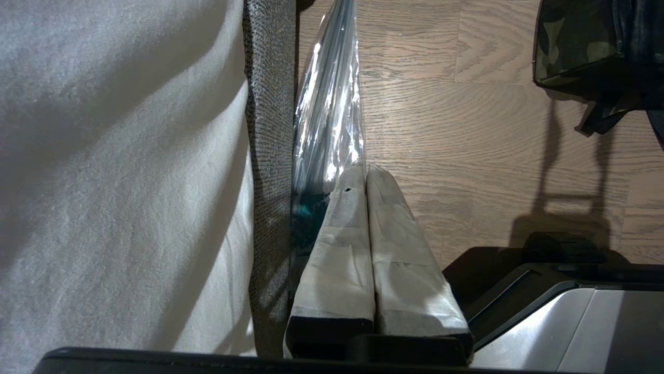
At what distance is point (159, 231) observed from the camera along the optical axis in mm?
139

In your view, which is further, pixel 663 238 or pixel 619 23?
pixel 663 238

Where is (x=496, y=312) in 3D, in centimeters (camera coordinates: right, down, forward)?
(17.4, 12.7, 35.2)

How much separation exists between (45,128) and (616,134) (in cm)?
72.4

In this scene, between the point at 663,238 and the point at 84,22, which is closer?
the point at 84,22

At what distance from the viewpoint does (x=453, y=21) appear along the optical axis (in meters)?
0.543

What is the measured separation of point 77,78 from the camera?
9.6 cm

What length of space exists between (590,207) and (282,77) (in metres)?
0.557

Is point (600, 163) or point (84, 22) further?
point (600, 163)

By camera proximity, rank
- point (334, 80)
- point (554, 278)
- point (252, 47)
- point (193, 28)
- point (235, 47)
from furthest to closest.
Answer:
1. point (334, 80)
2. point (554, 278)
3. point (252, 47)
4. point (235, 47)
5. point (193, 28)

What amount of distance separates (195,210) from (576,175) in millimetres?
626

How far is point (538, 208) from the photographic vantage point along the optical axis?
57.3 centimetres

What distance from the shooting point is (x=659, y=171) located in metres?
0.559

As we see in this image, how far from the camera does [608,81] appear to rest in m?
0.443

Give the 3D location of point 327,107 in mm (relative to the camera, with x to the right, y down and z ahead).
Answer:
(-6, -132, 527)

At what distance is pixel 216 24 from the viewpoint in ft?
0.598

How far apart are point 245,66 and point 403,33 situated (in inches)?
15.25

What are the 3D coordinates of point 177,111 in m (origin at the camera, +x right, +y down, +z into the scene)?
(-0.070, -0.037, 0.155)

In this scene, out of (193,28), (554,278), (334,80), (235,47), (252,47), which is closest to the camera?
(193,28)

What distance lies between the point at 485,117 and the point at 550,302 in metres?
0.342

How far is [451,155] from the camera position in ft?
1.863

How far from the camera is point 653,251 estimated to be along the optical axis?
575mm

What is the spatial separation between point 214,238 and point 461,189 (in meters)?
0.479
